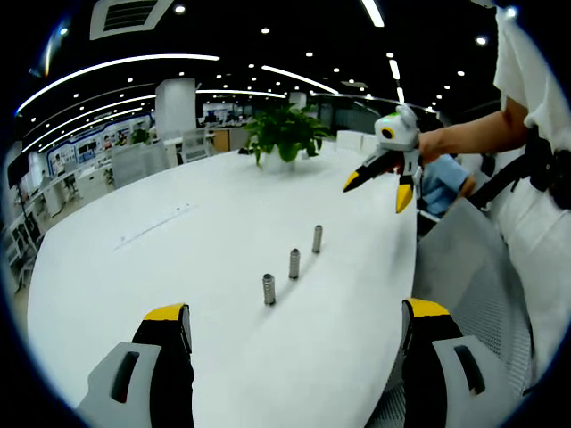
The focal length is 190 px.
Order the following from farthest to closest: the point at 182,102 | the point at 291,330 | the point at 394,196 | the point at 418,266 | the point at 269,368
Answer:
1. the point at 182,102
2. the point at 394,196
3. the point at 418,266
4. the point at 291,330
5. the point at 269,368

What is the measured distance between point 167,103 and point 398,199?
5.843 m

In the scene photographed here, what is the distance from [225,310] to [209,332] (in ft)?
0.139

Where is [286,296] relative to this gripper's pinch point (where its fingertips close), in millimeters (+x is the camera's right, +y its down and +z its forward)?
(-12, 60, 153)

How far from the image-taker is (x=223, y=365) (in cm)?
16.5

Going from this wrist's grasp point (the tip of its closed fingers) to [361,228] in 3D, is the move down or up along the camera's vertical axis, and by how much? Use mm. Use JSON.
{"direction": "up", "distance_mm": 33}

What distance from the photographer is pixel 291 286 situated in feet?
0.937

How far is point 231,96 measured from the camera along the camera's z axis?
529.5 cm

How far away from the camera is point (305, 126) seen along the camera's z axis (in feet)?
2.218

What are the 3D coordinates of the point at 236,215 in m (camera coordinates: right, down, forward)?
(-0.142, -0.007, 0.472)

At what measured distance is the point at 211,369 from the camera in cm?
15.6

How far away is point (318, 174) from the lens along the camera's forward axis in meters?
0.794

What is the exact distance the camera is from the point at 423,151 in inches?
11.38

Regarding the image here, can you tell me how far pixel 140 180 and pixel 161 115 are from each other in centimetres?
495.5

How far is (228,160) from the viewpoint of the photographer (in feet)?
3.315

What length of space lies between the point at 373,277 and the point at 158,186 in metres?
0.844

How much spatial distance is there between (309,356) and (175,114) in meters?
5.888

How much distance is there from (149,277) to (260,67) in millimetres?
5919

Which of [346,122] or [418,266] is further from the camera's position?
[346,122]

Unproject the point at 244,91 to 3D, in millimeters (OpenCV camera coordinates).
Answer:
(-1713, -4595, 5585)

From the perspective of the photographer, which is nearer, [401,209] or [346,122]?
[401,209]

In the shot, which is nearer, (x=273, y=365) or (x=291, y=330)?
(x=273, y=365)

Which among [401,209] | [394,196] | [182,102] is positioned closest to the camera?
[401,209]

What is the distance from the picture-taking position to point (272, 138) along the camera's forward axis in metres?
0.691

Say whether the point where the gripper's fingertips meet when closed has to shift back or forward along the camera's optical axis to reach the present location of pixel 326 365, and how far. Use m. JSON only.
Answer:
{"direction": "forward", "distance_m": 0.058}

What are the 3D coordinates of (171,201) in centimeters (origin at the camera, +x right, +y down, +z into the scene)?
(-40.1, -5.7, 53.7)

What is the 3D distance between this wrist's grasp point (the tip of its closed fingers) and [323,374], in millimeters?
137
